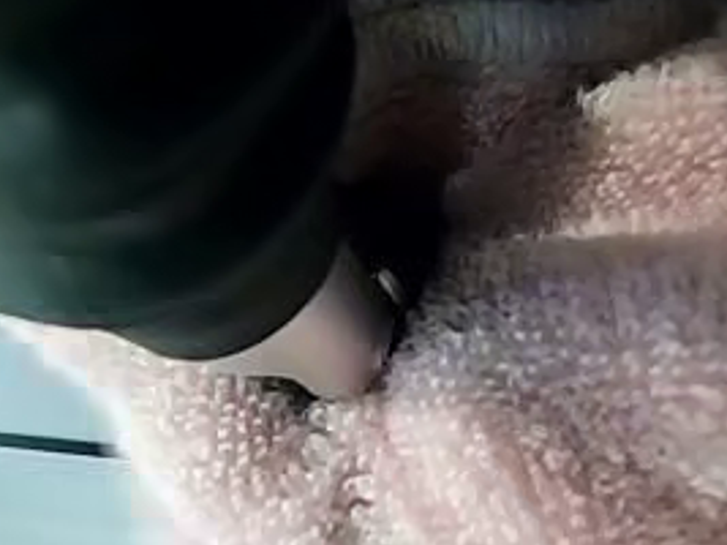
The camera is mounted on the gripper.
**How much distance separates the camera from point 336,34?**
Estimated at 0.083 m.

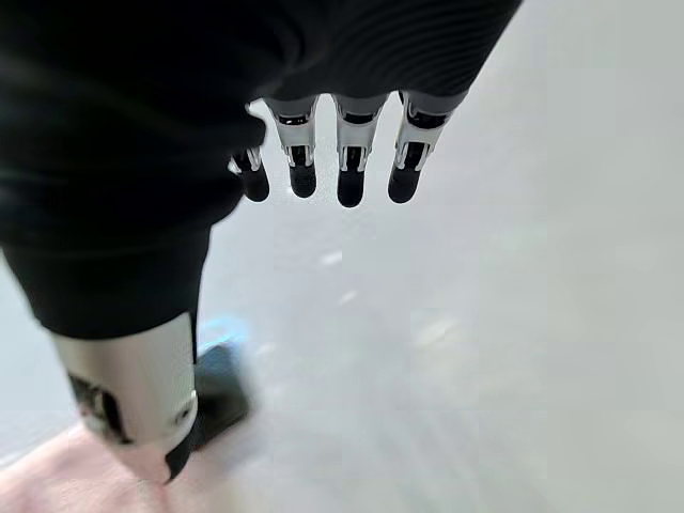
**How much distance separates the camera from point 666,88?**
Estimated at 0.338 m.

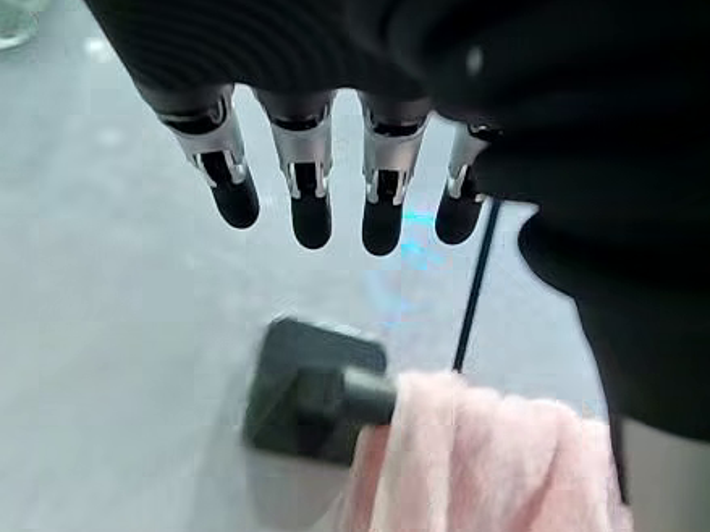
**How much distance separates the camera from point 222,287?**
Estimated at 0.272 m.

